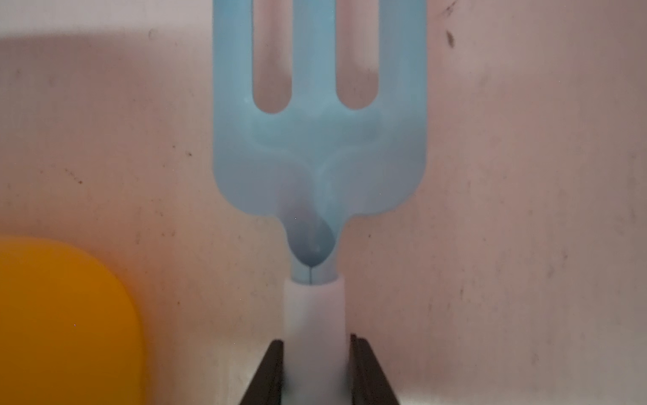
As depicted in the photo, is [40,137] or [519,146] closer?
[519,146]

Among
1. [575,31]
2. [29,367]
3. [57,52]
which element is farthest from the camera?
[57,52]

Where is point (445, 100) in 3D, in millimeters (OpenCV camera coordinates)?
(42, -32, 96)

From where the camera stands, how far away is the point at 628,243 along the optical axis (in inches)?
3.58

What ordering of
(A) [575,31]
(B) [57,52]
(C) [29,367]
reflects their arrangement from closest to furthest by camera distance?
(C) [29,367]
(A) [575,31]
(B) [57,52]

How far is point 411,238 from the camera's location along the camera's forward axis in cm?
9.9

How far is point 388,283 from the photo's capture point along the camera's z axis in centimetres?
10.0

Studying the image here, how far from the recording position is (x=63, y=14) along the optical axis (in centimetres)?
11.4

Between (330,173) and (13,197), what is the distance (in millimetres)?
132

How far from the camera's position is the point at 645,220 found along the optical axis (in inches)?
3.55

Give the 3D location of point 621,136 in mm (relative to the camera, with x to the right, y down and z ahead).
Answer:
(96, -20, 90)

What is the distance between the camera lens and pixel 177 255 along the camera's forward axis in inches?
4.30

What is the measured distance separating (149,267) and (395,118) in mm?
104

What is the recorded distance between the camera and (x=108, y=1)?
0.111m

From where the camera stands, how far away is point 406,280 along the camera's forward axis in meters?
0.099

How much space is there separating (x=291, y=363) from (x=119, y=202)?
0.289ft

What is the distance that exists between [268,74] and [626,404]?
0.508 feet

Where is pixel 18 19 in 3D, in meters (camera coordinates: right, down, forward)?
(-0.127, -0.071, 0.117)

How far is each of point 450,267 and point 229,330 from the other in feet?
0.270

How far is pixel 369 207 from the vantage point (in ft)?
0.301

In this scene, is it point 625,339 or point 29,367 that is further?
point 625,339
